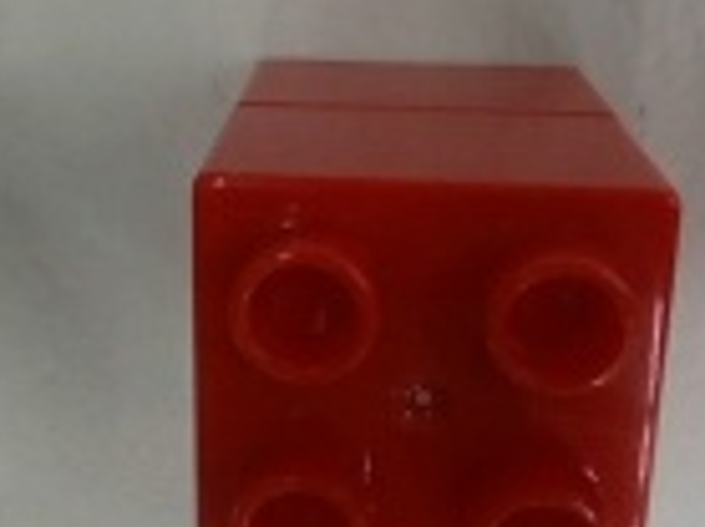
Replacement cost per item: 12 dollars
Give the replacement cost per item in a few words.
12 dollars

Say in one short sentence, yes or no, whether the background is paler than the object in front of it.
Yes, the background is paler than the object.

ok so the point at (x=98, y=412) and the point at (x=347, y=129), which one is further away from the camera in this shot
point at (x=98, y=412)

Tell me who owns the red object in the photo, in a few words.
Can't tell from the photo.

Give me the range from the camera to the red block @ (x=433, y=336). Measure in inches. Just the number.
2.9

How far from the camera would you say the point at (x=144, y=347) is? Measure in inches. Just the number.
4.6

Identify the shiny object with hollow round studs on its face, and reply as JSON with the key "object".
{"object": "toy building brick"}

